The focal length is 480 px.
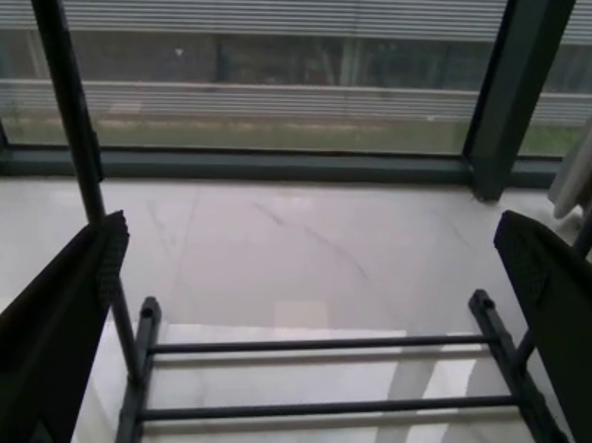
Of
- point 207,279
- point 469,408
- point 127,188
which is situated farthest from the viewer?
point 127,188

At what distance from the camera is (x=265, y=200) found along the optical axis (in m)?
1.395

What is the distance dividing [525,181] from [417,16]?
60.7 cm

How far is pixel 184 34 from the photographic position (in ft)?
4.288

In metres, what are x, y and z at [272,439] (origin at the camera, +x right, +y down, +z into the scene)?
(-0.043, 0.381, 0.825)

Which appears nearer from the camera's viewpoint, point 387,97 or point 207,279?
point 207,279

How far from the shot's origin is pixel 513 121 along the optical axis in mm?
1333

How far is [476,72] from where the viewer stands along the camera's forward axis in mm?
1433

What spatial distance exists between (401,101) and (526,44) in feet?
1.156

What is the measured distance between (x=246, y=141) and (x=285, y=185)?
18.8cm

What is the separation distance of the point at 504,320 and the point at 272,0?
3.192 feet

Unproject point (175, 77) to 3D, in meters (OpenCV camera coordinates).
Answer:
(-0.346, -0.411, 1.369)

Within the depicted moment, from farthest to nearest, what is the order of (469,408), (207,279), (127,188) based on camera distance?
(127,188) → (207,279) → (469,408)

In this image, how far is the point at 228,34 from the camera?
131.6cm

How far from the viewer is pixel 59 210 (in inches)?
50.96

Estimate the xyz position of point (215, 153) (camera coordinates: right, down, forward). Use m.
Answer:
(-0.254, -0.210, 1.488)

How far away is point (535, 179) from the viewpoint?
1.535m

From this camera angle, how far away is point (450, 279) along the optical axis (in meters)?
1.188

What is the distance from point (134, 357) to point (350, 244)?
2.172ft

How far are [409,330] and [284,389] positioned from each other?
31.2cm

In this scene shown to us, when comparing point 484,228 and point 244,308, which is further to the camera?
point 484,228

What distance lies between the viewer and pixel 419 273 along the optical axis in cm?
119.9

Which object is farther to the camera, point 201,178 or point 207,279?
point 201,178
